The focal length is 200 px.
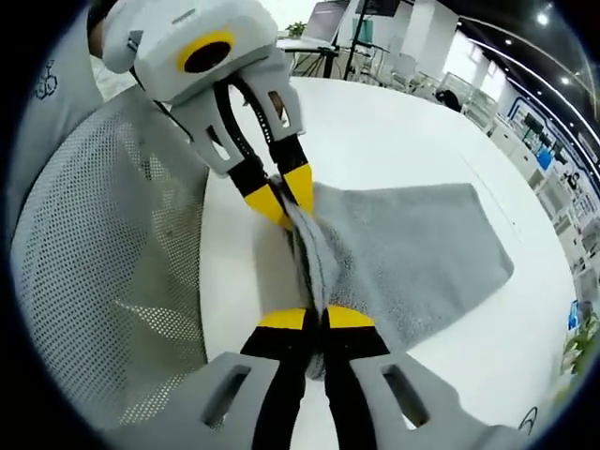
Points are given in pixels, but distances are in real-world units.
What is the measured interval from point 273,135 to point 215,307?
152mm

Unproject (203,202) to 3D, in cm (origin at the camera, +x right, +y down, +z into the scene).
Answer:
(-13.0, -2.1, 22.0)

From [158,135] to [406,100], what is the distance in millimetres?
775

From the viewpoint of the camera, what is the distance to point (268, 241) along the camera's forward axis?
0.200 m

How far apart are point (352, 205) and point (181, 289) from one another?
0.198 m

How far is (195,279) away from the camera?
0.166 metres

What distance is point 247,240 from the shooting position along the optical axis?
0.197 meters

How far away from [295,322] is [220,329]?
104mm

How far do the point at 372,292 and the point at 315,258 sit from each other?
7.8 centimetres

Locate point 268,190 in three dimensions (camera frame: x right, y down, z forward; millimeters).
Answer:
(-29, -20, 140)

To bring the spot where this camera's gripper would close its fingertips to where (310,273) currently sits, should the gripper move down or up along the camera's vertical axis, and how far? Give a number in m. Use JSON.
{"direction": "up", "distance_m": 0.021}

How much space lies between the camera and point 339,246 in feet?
0.598

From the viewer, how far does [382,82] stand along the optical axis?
7.650 ft

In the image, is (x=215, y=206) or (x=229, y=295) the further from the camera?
(x=215, y=206)

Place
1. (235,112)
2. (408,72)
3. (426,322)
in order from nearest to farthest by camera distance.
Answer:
(426,322), (235,112), (408,72)

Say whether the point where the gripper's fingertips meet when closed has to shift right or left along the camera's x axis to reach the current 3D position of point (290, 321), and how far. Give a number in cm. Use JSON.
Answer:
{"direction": "left", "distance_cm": 2.1}

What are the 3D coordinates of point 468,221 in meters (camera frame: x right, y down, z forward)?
(0.231, 0.004, 0.223)

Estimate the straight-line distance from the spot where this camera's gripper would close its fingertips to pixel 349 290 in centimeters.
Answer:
4.3

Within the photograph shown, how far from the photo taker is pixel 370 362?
0.173 ft

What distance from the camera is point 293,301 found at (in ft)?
0.548

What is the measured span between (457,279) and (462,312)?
40 mm

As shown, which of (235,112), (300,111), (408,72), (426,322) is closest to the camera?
(300,111)

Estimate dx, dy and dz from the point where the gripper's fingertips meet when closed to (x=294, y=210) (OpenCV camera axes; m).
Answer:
(-0.022, -0.062, 0.022)

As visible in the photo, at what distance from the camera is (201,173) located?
9.50 inches

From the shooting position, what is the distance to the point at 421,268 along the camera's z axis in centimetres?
18.4

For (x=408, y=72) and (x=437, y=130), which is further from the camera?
(x=408, y=72)
